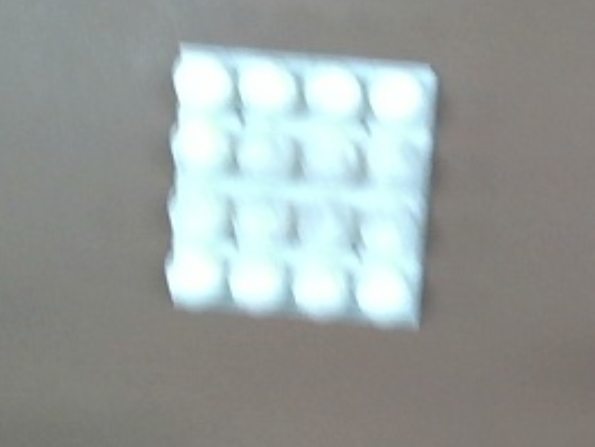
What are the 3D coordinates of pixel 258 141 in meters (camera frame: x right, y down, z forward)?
(-0.018, -0.039, 0.437)

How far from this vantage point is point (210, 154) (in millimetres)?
441

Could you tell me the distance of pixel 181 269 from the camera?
18.06 inches

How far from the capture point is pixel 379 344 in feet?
1.467

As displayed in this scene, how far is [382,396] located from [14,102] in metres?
0.240

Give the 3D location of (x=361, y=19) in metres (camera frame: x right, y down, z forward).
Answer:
(0.033, -0.100, 0.438)

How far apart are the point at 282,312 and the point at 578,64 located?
0.194 metres

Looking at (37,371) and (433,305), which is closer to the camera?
(433,305)

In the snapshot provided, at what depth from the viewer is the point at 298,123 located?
44.0cm

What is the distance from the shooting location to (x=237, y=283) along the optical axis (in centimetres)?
45.2

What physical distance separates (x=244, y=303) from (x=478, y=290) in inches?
4.72

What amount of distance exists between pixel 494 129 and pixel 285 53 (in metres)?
0.111

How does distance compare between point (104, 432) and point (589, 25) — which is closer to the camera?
point (589, 25)

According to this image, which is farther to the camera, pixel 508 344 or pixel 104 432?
pixel 104 432

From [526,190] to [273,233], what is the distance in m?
0.127

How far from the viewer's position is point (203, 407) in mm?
469

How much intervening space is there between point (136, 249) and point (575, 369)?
0.770 feet

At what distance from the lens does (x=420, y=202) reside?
1.421ft

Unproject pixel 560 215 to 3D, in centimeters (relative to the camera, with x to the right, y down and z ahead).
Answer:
(13.1, -0.4, 42.4)

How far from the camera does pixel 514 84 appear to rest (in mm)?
425

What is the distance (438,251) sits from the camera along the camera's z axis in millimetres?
439
